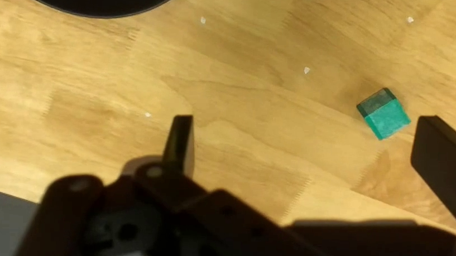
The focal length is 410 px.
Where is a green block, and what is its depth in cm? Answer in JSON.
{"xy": [380, 109], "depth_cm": 37.5}
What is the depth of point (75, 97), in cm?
38.3
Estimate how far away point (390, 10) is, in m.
0.358
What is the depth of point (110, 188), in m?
0.113
